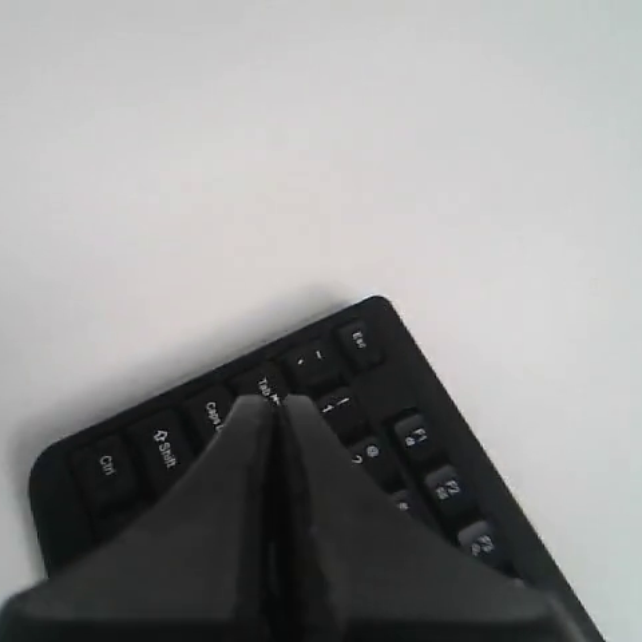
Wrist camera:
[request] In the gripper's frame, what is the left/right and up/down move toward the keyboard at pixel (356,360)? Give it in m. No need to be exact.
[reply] You'd move 0.03 m right and 0.03 m down.
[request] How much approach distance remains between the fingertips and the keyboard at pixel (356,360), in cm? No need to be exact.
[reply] 10 cm ahead.
